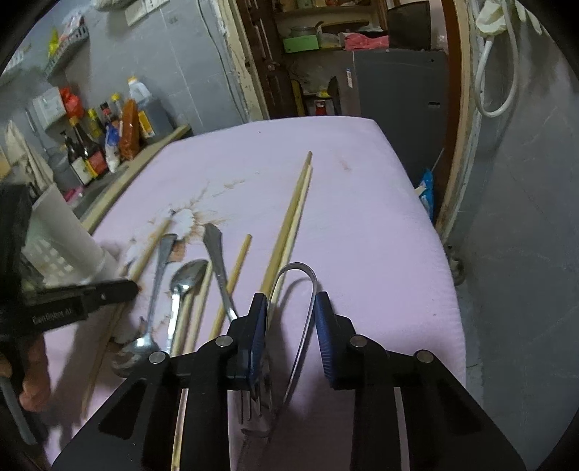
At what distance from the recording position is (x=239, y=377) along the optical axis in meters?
0.063

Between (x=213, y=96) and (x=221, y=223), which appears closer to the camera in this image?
(x=221, y=223)

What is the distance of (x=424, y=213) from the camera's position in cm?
16.7

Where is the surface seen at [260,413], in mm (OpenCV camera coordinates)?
(-15, 93, 94)

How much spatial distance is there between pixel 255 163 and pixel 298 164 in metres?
0.061

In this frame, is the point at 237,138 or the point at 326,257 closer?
the point at 326,257

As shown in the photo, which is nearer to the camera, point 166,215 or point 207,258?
point 207,258

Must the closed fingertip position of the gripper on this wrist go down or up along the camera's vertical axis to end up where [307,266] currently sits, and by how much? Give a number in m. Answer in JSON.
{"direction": "up", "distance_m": 0.021}

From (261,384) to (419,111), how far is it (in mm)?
1157

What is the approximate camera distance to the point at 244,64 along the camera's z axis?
48.1 centimetres

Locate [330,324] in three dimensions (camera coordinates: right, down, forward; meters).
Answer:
(0.018, 0.035, 0.089)

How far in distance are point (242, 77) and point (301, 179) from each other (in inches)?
20.47

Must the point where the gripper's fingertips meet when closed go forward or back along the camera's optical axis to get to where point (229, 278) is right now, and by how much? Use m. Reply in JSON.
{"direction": "forward", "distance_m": 0.037}

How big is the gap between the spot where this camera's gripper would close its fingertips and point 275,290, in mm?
23

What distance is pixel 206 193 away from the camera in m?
0.258

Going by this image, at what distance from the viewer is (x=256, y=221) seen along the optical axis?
0.204 m

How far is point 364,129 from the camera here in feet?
0.991

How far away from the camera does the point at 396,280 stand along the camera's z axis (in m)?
0.133

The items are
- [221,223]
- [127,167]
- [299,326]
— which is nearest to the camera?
[299,326]

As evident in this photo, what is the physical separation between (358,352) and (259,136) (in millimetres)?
354

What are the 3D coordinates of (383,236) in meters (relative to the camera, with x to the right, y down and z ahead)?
(0.073, -0.004, 0.160)

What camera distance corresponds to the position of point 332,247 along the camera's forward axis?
0.539 feet

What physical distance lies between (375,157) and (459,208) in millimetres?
774

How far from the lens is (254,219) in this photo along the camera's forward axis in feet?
0.680

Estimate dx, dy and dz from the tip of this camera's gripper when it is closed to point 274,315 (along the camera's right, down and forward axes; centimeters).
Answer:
(-0.9, 1.1, 0.9)

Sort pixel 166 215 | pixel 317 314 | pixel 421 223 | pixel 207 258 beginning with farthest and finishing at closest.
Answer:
pixel 166 215, pixel 207 258, pixel 421 223, pixel 317 314

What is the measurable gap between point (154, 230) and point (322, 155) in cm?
22.6
